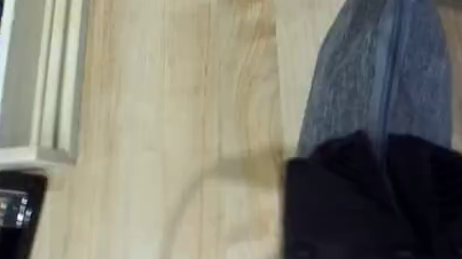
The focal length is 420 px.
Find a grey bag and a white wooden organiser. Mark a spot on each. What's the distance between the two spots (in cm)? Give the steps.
Grey bag: pixel (381, 84), depth ≈ 19.7 cm
White wooden organiser: pixel (30, 135), depth ≈ 31.8 cm
Difference in the image plane ≈ 23.9 cm
Depth difference = 31.8 − 19.7 = 12.1 cm
Straight-line distance = √(difference in the image plane² + depth difference²) = √(23.9² + 12.1²) = 26.8 cm
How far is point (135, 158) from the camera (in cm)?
31.5
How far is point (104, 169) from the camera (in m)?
0.318
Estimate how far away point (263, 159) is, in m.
0.297
